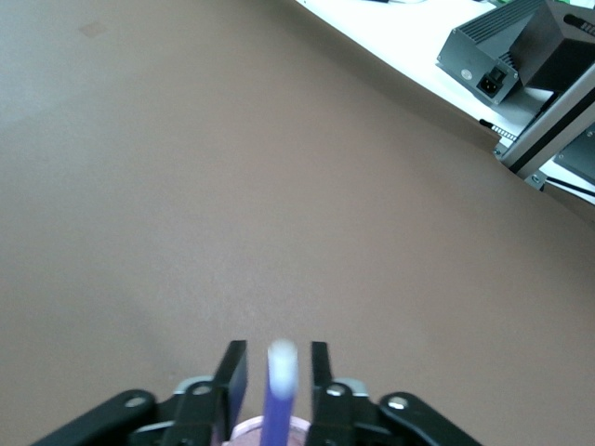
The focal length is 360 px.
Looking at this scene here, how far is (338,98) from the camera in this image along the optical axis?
0.459m

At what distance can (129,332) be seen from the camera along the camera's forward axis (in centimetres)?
29.4

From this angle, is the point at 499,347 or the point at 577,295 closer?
the point at 499,347

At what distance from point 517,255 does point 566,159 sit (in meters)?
0.181

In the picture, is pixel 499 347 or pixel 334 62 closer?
pixel 499 347

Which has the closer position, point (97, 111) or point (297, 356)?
point (297, 356)

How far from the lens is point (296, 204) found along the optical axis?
0.374 meters

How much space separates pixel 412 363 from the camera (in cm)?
31.2

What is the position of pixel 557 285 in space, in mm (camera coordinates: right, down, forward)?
(266, 61, 369)

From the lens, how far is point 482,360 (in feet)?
1.053

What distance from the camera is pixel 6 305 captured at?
291mm

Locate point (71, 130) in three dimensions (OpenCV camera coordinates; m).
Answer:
(-0.244, -0.103, 0.380)

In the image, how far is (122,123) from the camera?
1.293 ft

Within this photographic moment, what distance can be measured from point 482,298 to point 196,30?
0.484m

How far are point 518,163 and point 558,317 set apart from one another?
7.04 inches

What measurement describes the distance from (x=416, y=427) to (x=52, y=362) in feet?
0.953

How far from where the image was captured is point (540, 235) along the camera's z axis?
398 millimetres
